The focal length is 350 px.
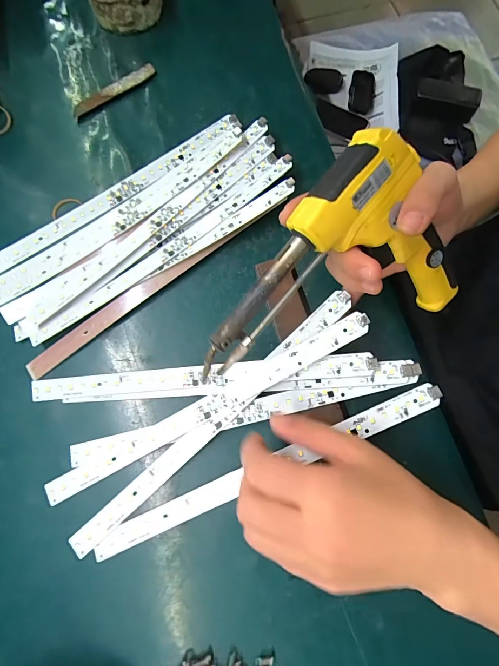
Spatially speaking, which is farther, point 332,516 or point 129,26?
point 129,26

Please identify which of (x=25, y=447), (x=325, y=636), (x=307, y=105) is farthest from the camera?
(x=307, y=105)

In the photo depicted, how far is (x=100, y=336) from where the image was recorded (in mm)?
320

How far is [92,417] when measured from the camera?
307 millimetres

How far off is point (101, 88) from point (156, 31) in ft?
0.352

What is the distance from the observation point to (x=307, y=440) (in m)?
0.224

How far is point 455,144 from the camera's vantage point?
0.718 metres

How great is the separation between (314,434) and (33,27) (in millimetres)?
602

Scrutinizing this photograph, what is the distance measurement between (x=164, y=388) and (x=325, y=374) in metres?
0.135

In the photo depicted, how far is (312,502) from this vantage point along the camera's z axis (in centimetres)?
19.0

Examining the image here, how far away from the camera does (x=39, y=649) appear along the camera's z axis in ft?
0.895

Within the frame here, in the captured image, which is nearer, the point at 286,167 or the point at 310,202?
the point at 310,202

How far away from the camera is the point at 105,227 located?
0.341 m

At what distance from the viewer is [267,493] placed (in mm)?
201

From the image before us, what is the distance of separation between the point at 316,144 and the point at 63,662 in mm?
477

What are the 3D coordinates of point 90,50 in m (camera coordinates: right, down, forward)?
(-0.193, -0.342, 0.402)

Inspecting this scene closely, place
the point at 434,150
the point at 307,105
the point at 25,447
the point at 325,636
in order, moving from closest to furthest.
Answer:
the point at 325,636 → the point at 25,447 → the point at 307,105 → the point at 434,150

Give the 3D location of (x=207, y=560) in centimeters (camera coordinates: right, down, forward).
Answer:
(-3.0, 16.9, 27.9)

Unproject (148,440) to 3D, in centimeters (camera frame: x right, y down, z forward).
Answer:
(-8.0, 8.5, 29.3)

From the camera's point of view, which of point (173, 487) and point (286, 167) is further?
point (286, 167)

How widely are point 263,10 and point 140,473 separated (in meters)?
0.542

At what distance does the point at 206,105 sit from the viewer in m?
0.367

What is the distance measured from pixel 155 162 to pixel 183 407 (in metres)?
0.245
